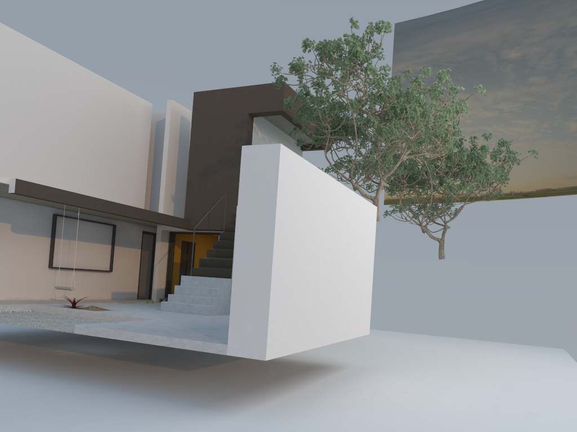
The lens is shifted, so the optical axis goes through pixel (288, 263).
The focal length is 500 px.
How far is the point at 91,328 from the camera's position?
20.9 ft

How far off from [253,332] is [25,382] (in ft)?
10.4

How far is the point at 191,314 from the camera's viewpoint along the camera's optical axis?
31.0ft

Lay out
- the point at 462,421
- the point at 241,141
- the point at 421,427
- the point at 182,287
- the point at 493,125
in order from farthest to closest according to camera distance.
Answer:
the point at 493,125
the point at 241,141
the point at 182,287
the point at 462,421
the point at 421,427

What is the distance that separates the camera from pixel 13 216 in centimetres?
1083

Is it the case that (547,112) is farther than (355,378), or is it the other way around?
(547,112)

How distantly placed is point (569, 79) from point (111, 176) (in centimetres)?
1723

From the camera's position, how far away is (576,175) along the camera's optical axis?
1864 cm

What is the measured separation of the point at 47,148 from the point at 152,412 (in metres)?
8.57

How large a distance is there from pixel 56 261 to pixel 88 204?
2.49m

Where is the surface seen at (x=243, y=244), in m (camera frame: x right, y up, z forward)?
(-0.50, 0.21, 5.52)

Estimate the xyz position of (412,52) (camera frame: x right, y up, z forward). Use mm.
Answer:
(5854, 9974, 23547)

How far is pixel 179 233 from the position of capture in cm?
1435

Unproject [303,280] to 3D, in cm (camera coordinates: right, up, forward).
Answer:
(19, -22, 619)

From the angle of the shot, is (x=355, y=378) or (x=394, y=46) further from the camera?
(x=394, y=46)

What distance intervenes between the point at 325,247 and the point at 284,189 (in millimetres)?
1529

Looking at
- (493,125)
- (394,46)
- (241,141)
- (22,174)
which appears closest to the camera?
(22,174)

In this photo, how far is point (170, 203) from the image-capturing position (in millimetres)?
14407

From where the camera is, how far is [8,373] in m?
6.74

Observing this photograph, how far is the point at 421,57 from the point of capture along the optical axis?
23.3 m

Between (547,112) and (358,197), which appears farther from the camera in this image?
(547,112)

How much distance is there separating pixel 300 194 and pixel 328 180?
0.98 metres

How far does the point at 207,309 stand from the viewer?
9.53 m
